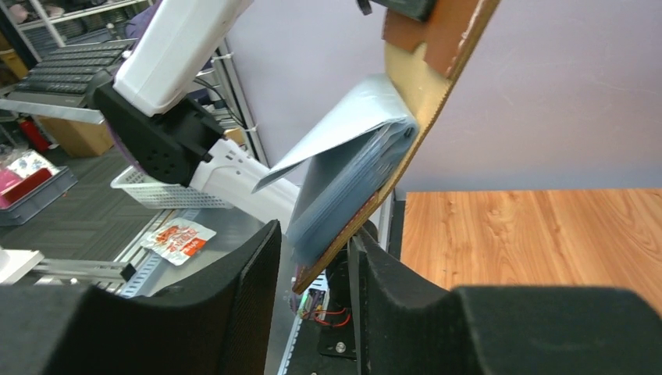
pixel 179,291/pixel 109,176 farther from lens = Pixel 109,176.
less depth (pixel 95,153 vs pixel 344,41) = Pixel 344,41.
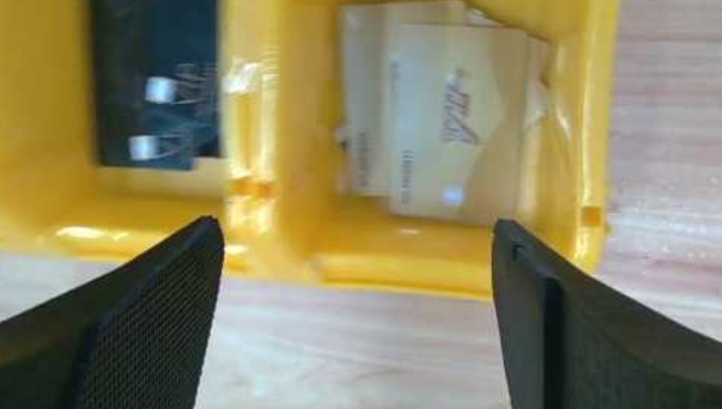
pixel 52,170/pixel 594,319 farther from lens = Pixel 52,170.
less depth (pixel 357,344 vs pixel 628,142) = Pixel 628,142.
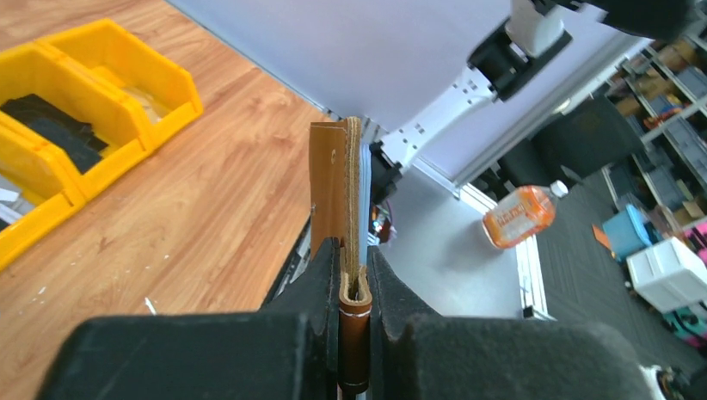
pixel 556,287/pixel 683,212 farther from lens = Pixel 683,212.
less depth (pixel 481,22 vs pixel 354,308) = Pixel 354,308.
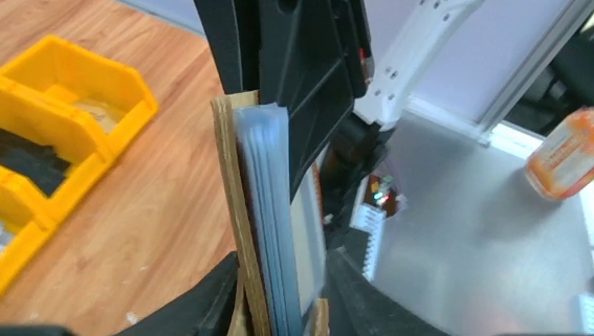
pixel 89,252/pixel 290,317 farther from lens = Pixel 89,252.
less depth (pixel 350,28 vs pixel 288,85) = Pixel 288,85.
